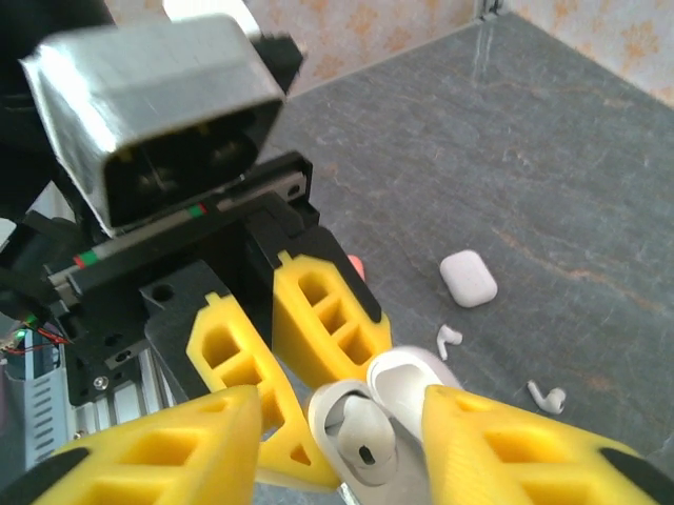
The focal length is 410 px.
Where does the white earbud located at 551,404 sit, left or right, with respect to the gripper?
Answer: right
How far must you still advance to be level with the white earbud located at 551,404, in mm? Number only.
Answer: 187
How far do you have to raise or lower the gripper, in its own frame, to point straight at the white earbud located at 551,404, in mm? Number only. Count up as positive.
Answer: -200
